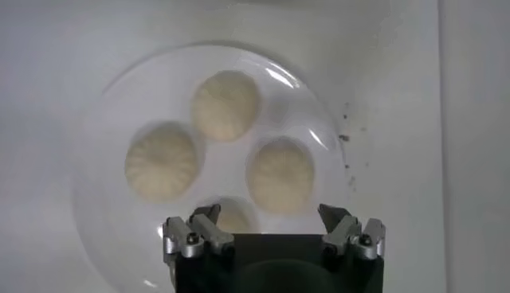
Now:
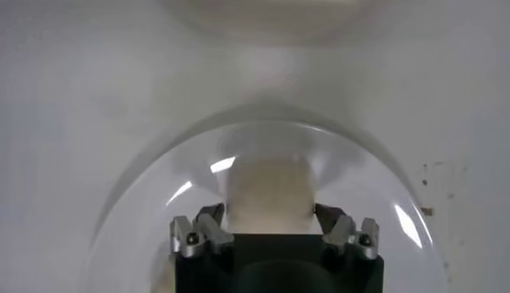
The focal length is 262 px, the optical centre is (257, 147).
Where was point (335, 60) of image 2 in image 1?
[285, 16]
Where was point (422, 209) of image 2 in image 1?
[341, 136]
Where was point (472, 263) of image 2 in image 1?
[373, 180]
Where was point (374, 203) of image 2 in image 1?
[301, 121]
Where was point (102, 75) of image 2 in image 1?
out of view
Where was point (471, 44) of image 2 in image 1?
[393, 19]
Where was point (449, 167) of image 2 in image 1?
[365, 107]
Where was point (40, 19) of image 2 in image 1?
out of view
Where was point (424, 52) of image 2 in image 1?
[356, 19]
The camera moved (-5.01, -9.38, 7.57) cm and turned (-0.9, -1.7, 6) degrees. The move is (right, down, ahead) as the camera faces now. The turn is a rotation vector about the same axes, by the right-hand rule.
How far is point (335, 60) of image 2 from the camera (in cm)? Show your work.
Same point in image 1: (285, 16)
Lens distortion: small
Corrected for the turn = (285, 16) rotated by (0.9, 1.7, -6) degrees = (279, 8)
Shift in x = 279 - 335 = -56 px
Pixels from centre = 279 - 257 = 22 px
Depth = (focal length * move right - pixels from centre * move ahead) / shift = (262 * (-5.01) - 22 * 7.57) / (-56) = (-1312.62 - 166.54) / (-56) = -1479.16 / (-56) = 26.4 cm
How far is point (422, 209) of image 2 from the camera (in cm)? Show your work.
Same point in image 1: (341, 136)
Lens distortion: small
Corrected for the turn = (341, 136) rotated by (0.9, 1.7, -6) degrees = (348, 123)
Shift in y = 123 - 209 = -86 px
Pixels from centre = 123 - 147 = -24 px
Depth = (focal length * move down - pixels from centre * move ahead) / shift = (262 * (-9.38) - (-24) * 7.57) / (-86) = (-2457.56 - (-181.68)) / (-86) = -2275.88 / (-86) = 26.5 cm
